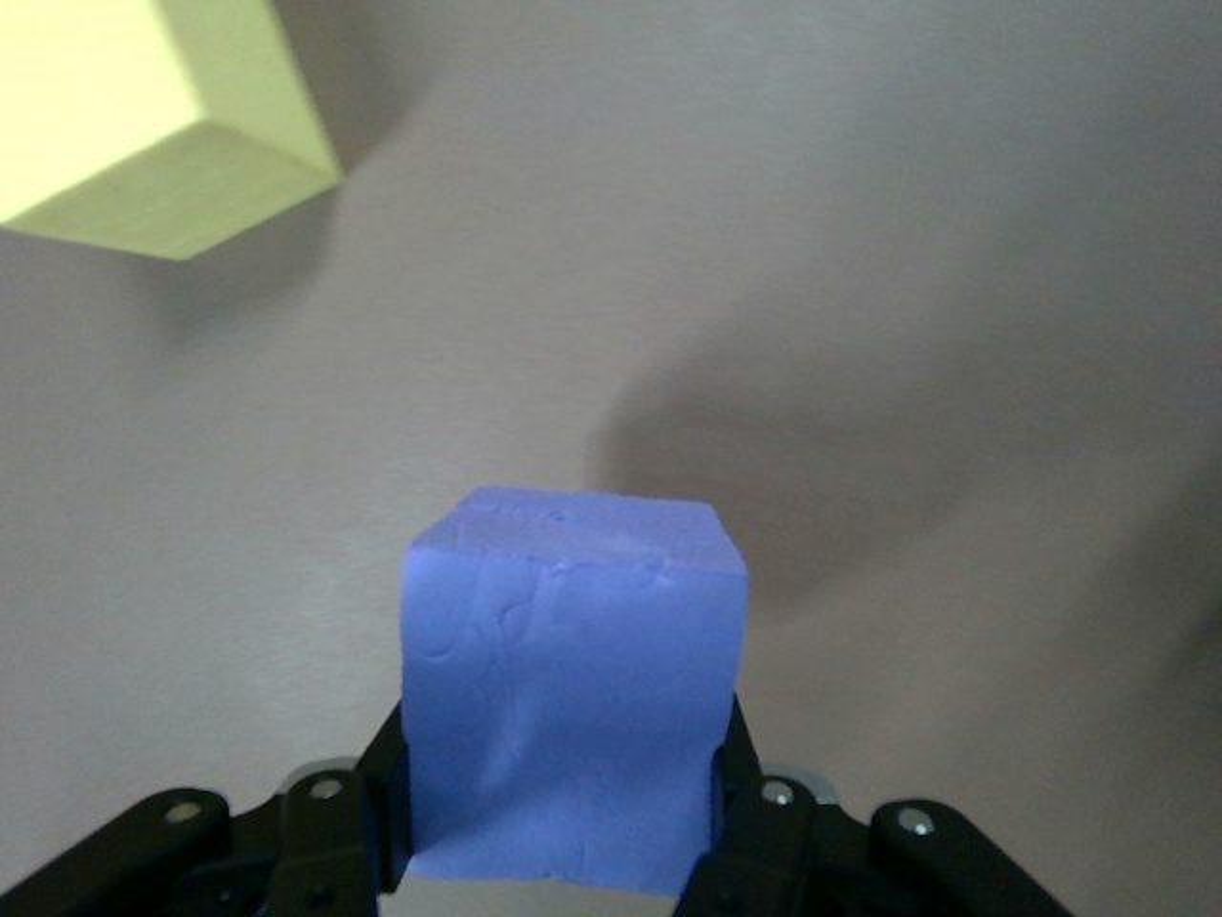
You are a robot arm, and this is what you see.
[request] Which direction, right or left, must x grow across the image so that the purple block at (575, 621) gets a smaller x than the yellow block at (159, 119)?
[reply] left
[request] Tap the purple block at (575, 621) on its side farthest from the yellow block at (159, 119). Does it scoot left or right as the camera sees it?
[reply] left
